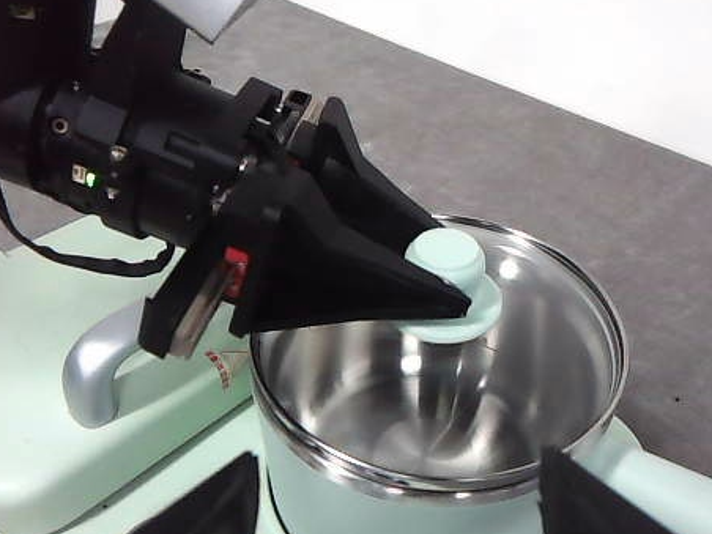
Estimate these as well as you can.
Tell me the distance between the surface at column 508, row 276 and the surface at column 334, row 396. My estimate is 9.9 centimetres.
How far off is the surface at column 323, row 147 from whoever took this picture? I'd say 27.9 centimetres.
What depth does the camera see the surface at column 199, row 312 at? About 23.9 centimetres from the camera.
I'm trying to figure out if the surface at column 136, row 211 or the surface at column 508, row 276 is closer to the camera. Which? The surface at column 136, row 211 is closest.
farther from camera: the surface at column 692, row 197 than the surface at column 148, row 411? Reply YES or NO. YES
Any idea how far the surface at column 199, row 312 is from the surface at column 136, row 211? Best guess: 4.0 centimetres.
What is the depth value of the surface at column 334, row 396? Looks like 33.3 centimetres.
